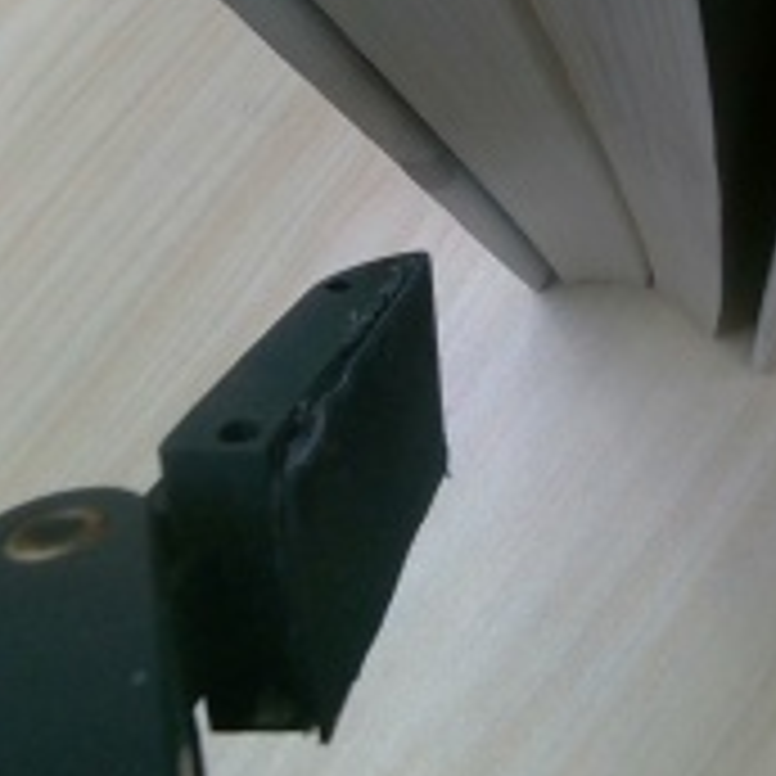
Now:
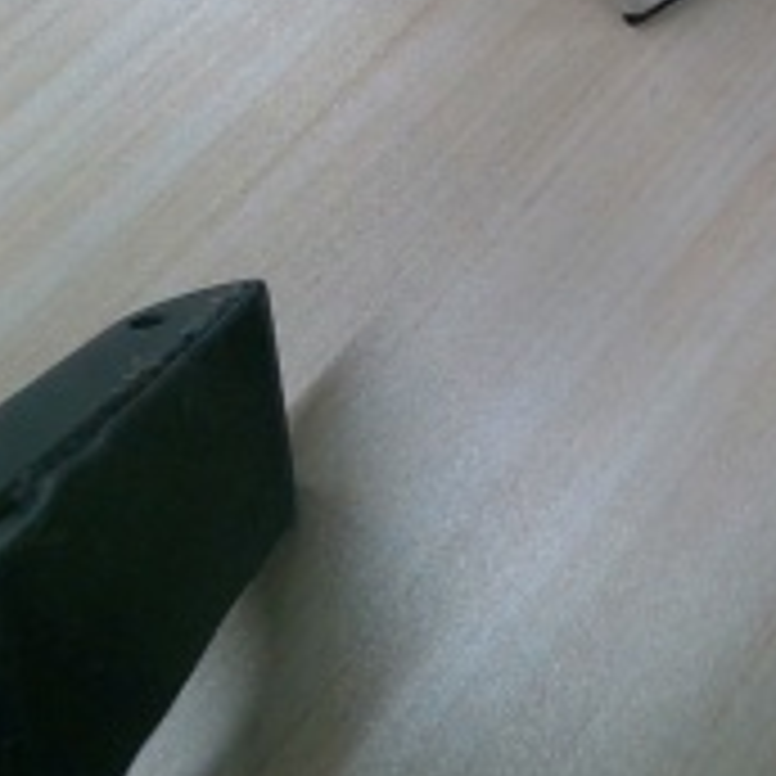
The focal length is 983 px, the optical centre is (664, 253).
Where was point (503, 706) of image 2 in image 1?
[718, 547]
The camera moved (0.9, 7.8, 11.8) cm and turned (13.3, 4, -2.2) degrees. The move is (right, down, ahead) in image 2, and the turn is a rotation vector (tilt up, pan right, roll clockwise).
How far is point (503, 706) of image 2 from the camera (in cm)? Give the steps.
Same point in image 1: (718, 547)
Lens distortion: small
With the camera's turn undone = (718, 547) rotated by (-13.3, -4, 2.2) degrees = (634, 820)
Parallax in x = 634 - 503 = 131 px
Pixels from centre = 634 - 664 = -30 px
Depth = (focal length × move right - pixels from centre × move ahead) / parallax = (983 × 0.9 - (-30) × 11.8) / 131 = (884.7 - (-354)) / 131 = 1238.7 / 131 = 9.5 cm
